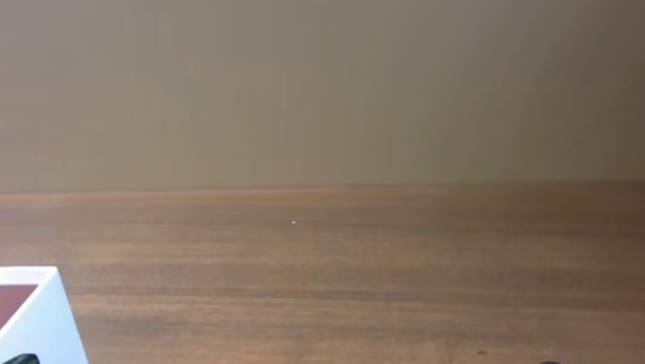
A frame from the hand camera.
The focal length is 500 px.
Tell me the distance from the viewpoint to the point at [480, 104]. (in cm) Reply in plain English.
Maybe 58.6 centimetres.

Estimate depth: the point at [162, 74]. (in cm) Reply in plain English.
About 58.3 centimetres.

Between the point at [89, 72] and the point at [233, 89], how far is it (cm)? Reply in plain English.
Straight line: 17.5 centimetres.

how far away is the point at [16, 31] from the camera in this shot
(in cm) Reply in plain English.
Roughly 56.6 centimetres from the viewpoint.

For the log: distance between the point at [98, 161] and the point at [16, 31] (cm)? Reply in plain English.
17.8 centimetres

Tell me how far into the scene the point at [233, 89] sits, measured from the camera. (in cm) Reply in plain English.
58.9 centimetres or so.

